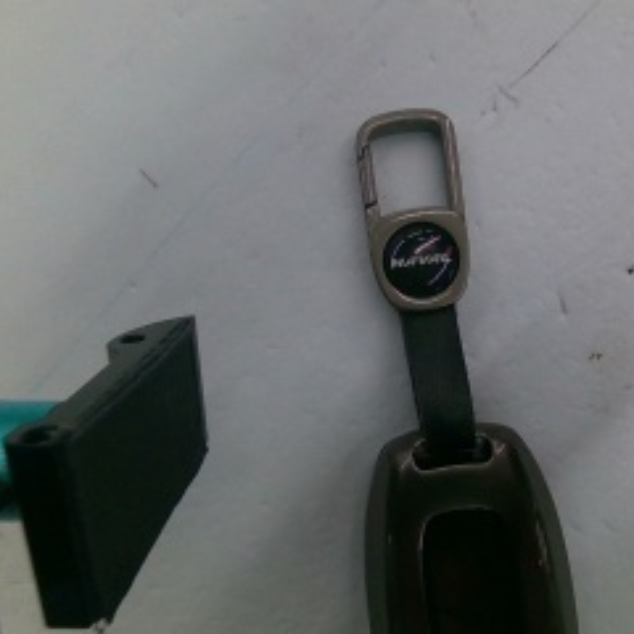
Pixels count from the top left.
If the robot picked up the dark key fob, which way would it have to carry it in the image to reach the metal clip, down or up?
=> up
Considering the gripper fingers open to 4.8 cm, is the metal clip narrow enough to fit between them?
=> yes
